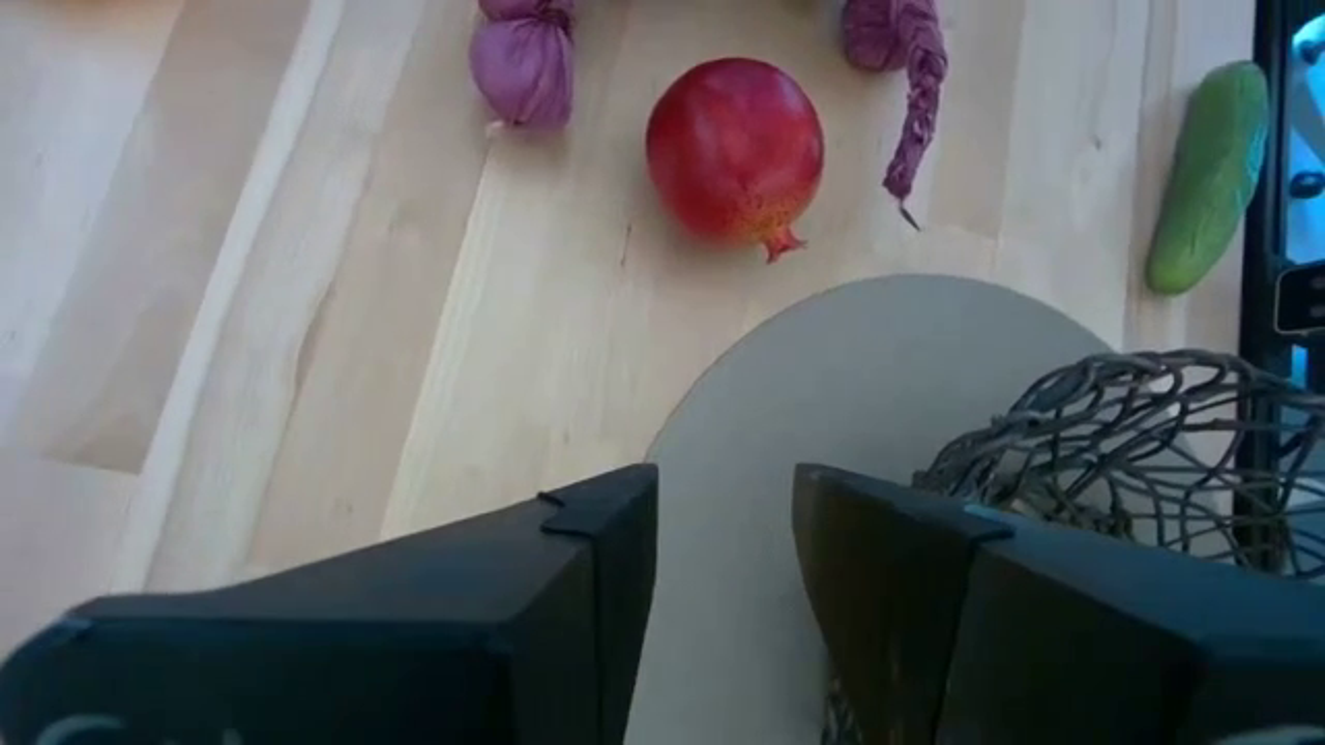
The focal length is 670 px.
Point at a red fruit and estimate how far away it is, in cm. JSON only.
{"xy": [733, 141], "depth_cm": 27.4}
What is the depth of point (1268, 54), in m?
0.471
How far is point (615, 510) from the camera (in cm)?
7.4
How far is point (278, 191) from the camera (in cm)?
29.3
